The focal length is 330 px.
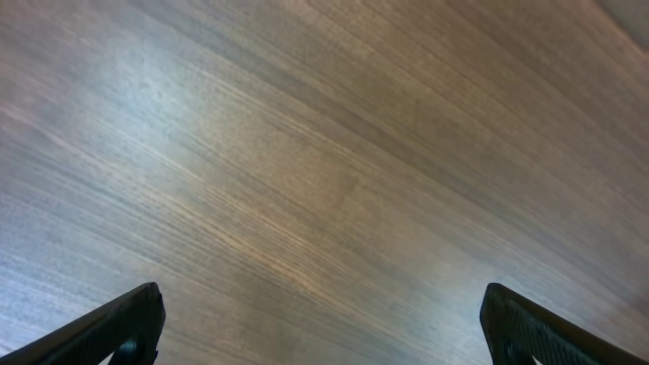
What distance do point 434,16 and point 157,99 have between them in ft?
0.77

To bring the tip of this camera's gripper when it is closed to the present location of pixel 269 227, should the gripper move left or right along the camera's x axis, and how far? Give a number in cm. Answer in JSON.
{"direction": "left", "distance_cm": 4.2}

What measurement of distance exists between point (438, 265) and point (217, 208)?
0.633ft

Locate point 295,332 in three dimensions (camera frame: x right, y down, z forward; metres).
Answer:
(-0.023, 0.118, 0.260)

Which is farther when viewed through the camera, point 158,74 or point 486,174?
point 486,174

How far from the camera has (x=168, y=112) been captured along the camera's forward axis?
0.23m

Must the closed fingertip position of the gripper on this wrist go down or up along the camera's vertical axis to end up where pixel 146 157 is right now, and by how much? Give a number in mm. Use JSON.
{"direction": "up", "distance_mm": 52}

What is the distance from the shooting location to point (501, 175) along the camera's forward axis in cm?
30.2

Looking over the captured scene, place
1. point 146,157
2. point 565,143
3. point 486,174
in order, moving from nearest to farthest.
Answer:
point 146,157 < point 486,174 < point 565,143

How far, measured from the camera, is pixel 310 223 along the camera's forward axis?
0.857ft

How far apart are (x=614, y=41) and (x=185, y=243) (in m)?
0.45

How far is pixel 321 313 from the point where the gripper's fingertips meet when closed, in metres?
0.18

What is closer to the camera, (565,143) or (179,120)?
(179,120)

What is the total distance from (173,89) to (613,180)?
422 mm

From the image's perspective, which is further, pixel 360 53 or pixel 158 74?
pixel 360 53

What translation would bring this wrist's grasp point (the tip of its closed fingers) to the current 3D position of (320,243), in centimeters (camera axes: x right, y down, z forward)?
(-0.2, 1.5, 16.8)

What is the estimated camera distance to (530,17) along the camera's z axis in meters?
0.31

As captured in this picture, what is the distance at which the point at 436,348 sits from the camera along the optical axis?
0.29 meters

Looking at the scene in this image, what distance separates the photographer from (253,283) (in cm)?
25.2

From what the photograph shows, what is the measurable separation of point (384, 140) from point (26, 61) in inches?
10.11

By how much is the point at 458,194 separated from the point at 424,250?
0.06 meters

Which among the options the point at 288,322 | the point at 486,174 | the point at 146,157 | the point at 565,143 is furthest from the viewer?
the point at 565,143

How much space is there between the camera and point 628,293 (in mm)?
343

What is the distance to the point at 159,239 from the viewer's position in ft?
0.77

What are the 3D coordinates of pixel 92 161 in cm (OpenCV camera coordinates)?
(-16.0, -1.5, 22.4)

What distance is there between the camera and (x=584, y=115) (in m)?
0.32

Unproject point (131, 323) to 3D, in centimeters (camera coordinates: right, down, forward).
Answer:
(-4.7, 3.4, 8.0)
